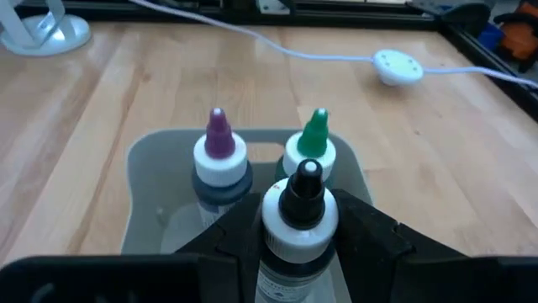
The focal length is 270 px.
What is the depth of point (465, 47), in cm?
43.8
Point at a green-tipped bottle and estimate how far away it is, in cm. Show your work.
Pixel: (308, 146)
Opposite edges: (287, 142), (334, 149)
Size in the image = sqrt((334 - 287)^2 + (149 - 142)^2) = 48 px
Actual size ≈ 2.5 cm
Distance = focal length * actual size / size in the image = 270 * 2.5 / 48 = 14.1 cm
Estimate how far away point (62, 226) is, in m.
0.21
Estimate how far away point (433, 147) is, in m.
0.29
